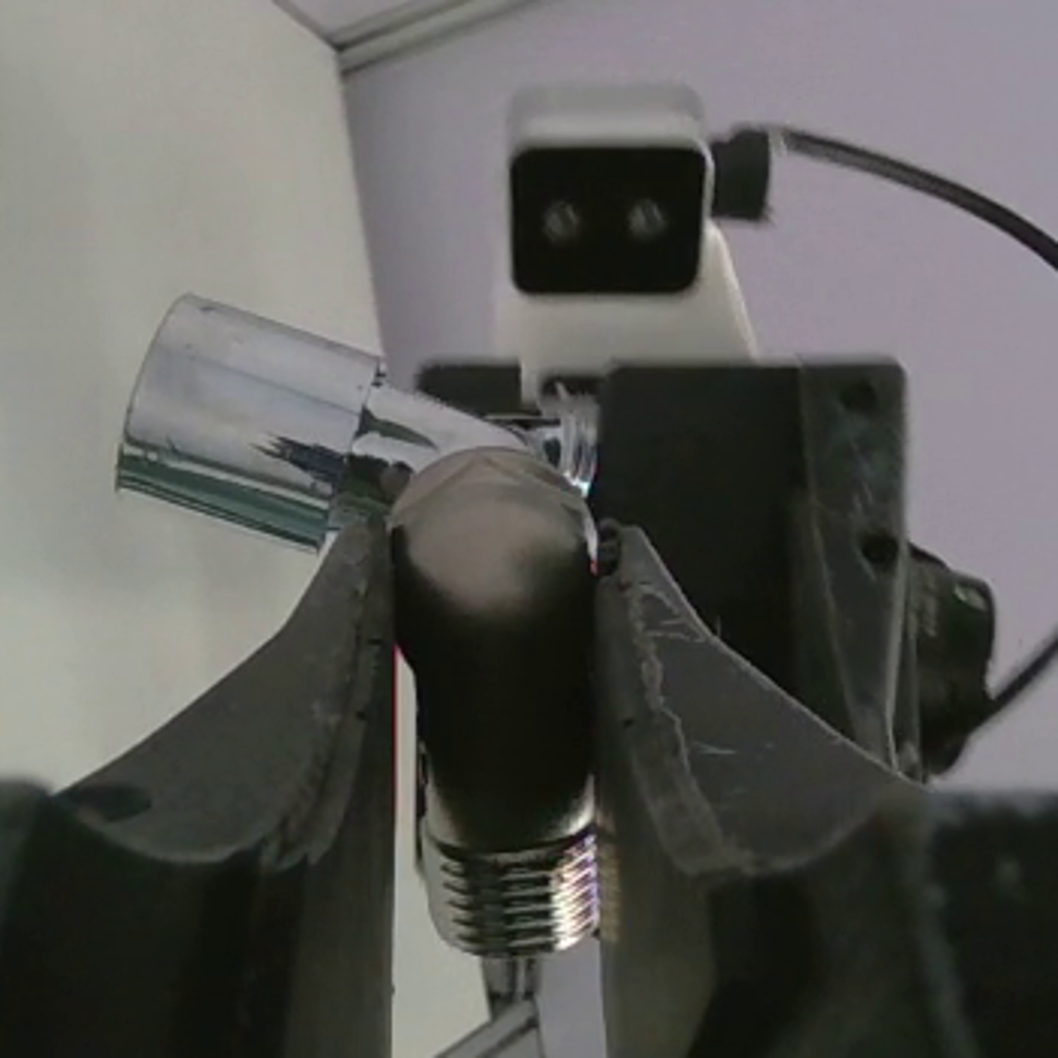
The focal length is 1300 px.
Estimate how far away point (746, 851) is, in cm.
6.4
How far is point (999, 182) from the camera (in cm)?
86.5
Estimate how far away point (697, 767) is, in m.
0.08
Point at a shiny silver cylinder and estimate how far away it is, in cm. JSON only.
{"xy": [275, 441], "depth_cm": 17.8}
